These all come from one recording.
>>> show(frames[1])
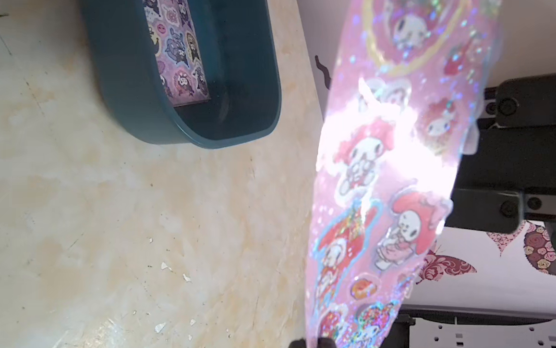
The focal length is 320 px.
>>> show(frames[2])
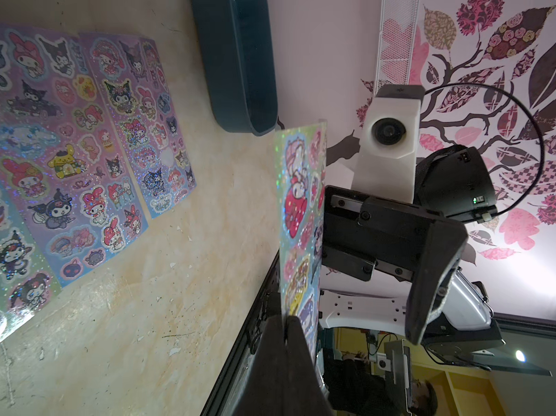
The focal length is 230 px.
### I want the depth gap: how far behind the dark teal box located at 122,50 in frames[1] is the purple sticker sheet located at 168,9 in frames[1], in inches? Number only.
2.9

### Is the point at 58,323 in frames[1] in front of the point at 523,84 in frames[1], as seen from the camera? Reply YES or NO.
NO.

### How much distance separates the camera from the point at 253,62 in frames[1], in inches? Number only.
13.3

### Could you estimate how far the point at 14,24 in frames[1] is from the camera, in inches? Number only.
7.6

